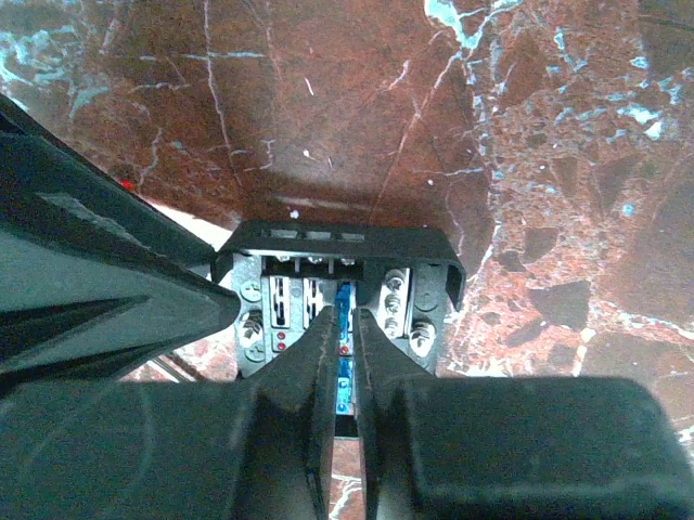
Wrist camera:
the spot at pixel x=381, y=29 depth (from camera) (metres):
0.143
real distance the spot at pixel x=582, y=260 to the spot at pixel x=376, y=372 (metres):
0.130
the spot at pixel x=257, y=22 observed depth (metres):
0.143
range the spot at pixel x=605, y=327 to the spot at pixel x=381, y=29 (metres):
0.156
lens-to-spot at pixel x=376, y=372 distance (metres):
0.085
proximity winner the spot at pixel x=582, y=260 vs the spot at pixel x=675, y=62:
spot at pixel x=675, y=62
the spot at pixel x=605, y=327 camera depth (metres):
0.188
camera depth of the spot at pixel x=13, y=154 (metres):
0.098
